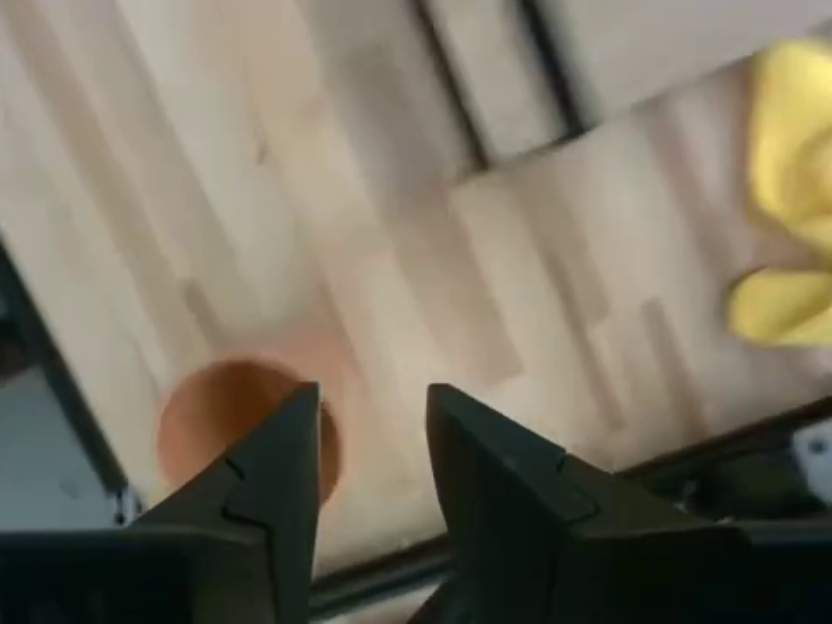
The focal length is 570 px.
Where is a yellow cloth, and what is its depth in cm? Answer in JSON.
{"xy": [819, 141], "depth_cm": 29.1}
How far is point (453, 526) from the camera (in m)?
0.093
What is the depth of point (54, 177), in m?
0.363
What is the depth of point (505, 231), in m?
0.339
